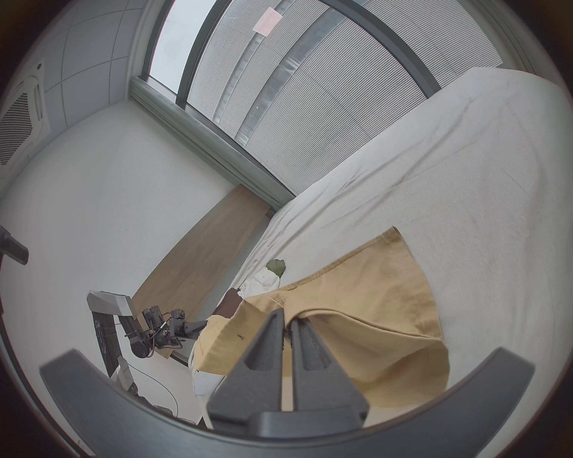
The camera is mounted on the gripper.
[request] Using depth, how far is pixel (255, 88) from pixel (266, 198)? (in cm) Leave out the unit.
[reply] 96
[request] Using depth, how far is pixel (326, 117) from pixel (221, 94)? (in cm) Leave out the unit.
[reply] 95
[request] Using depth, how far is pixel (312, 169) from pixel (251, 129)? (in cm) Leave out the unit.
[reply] 64
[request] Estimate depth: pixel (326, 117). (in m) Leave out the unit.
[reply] 0.91
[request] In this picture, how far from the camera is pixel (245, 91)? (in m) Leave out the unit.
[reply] 0.96
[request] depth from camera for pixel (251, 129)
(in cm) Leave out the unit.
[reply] 118
